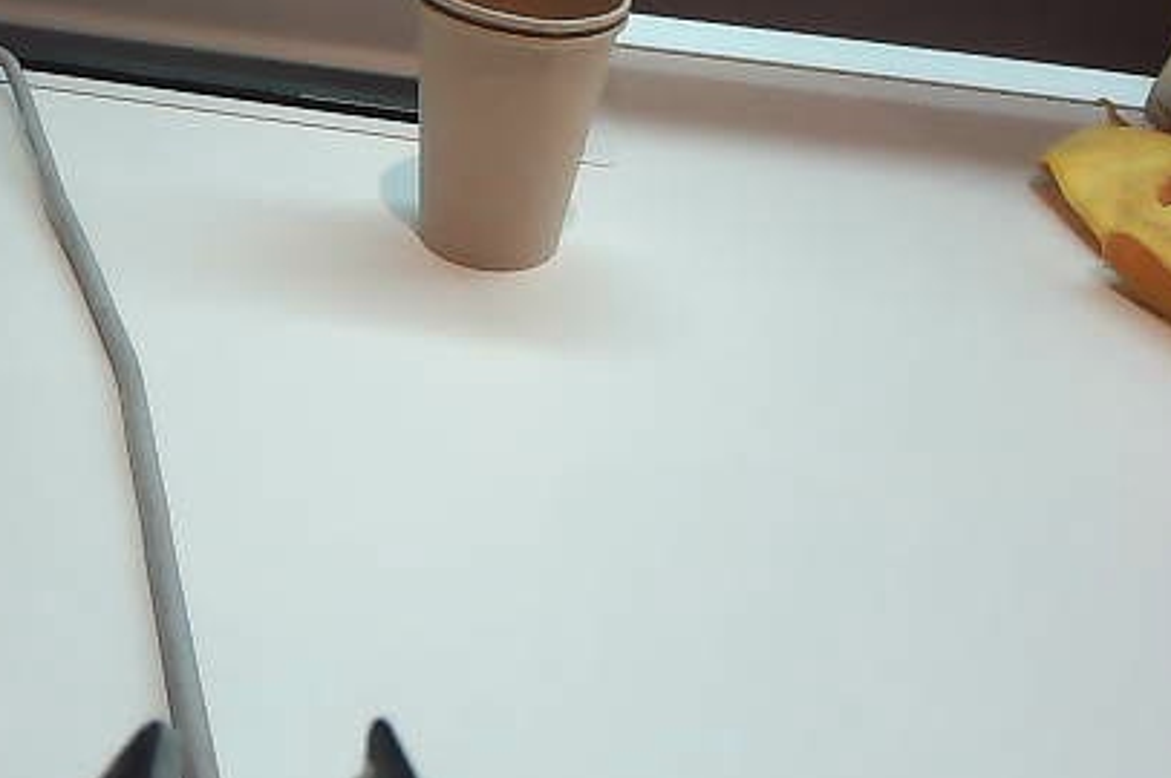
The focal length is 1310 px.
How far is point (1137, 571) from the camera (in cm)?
35.6
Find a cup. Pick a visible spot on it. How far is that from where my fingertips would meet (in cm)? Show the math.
Where the fingertips would meet: pixel (271, 750), depth: about 9.6 cm
Cup: pixel (514, 27), depth: about 41.7 cm
Forward = object depth - fingertip depth = 41.7 - 9.6 = 32.1 cm
Right of the fingertips: about 4.7 cm
Down from the fingertips: about -10.5 cm
Distance = sqrt(forward^2 + right^2 + down^2) = sqrt(32.1^2 + 4.7^2 + (-10.5)^2) = 34.1 cm
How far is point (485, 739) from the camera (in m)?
0.288
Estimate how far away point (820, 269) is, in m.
0.495
